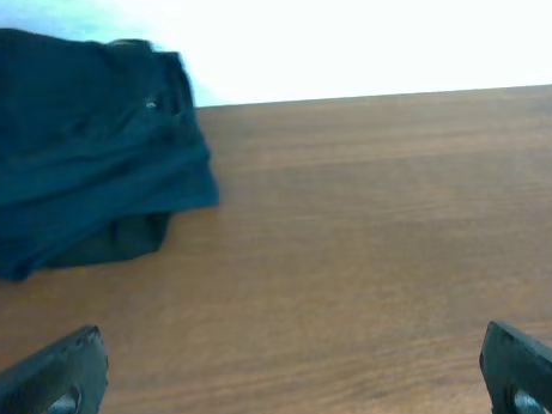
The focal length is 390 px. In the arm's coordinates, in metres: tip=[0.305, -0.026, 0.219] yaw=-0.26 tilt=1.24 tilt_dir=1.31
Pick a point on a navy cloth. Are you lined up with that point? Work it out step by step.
Navy cloth: pixel (62, 172)
Spot straight below the gripper: below the image
Gap right in the image ≈ -0.218 m
Gap up in the image ≈ 0.231 m
Image right, in the arm's axes = (cos(yaw), sin(yaw)) = (cos(-0.26), sin(-0.26)) = (0.966, -0.257)
Image up, in the arm's axes = (-sin(yaw), cos(yaw)) = (0.257, 0.966)
Move = gap right · image right + gap up · image up = -0.218 · (0.966, -0.257) + 0.231 · (0.257, 0.966) = (-0.151, 0.279) m
New position = tip + move = (0.305, -0.026) + (-0.151, 0.279) = (0.154, 0.253) m
Length of the move = √((-0.151)² + 0.279²) = 0.317 m
Lined up (within 0.02 m)? 0.317 ≥ 0.02, so no
